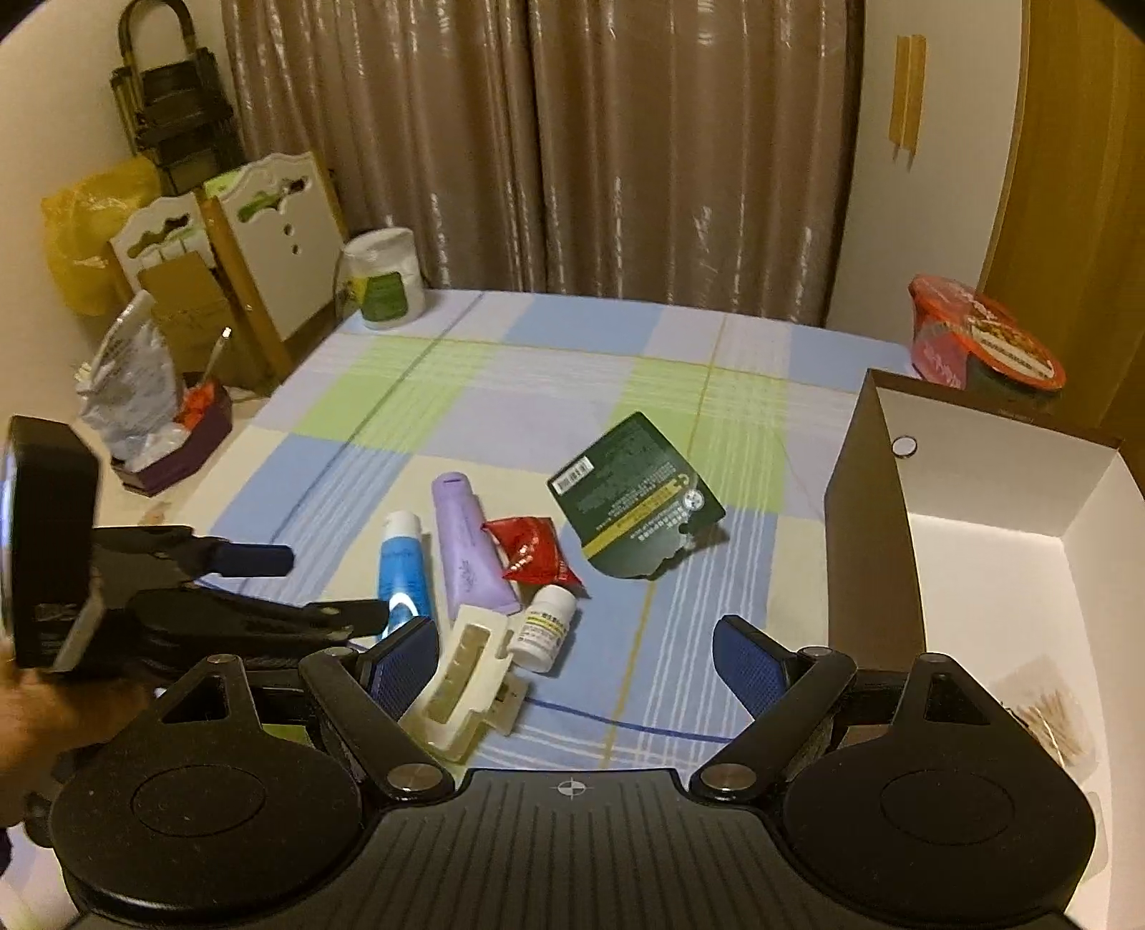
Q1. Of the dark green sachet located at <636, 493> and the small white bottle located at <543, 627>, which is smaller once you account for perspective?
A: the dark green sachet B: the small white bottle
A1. B: the small white bottle

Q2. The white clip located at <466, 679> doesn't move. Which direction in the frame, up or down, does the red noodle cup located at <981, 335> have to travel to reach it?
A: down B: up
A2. A: down

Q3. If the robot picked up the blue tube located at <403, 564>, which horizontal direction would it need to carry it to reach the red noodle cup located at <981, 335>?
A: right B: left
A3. A: right

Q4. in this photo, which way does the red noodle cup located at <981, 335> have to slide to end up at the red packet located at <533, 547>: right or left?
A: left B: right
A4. A: left

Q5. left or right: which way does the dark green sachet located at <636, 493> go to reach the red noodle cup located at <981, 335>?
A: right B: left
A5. A: right

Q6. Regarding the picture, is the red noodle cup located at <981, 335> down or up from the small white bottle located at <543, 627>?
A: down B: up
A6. B: up

